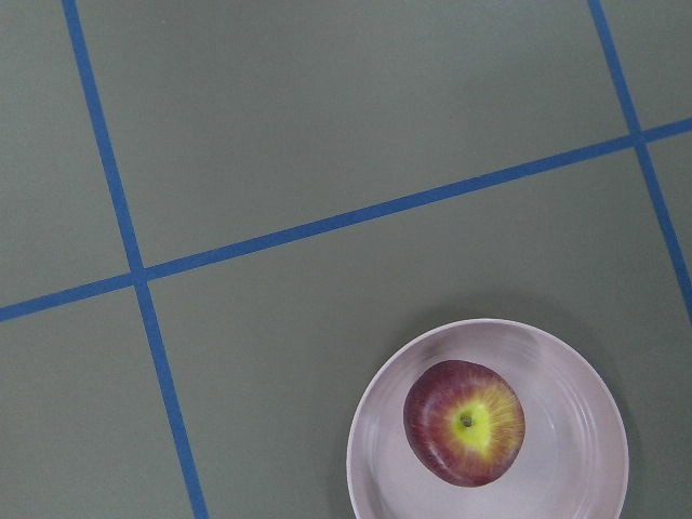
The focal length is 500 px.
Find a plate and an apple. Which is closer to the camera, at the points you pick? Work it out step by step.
Plate: at (568, 473), depth ≈ 37.3 cm
Apple: at (465, 426), depth ≈ 30.9 cm
Compare the depths: 30.9 < 37.3
Closer: apple
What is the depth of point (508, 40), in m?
0.40
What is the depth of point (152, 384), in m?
0.37
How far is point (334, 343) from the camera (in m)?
0.38
